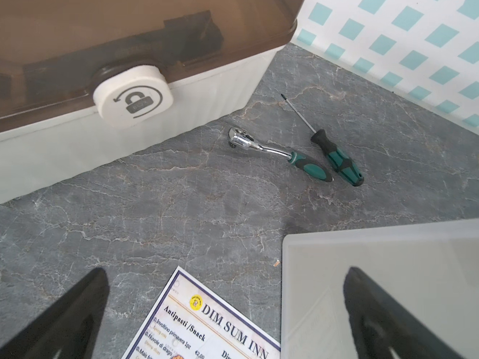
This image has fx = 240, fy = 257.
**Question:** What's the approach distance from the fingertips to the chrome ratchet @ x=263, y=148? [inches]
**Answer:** 9 in

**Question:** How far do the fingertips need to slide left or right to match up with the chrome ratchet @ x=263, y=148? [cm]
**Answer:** 5 cm to the right

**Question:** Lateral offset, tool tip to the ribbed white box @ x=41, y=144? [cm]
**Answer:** 14 cm to the left

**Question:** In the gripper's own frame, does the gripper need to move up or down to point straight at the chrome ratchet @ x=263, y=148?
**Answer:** down

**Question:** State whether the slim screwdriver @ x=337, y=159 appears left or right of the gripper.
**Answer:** right

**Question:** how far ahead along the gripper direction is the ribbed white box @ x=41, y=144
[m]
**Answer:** 0.10 m

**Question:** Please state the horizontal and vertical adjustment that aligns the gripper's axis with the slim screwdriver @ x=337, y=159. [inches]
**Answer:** 6 in to the right, then 3 in down

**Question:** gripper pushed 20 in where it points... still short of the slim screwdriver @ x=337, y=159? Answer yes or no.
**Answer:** no

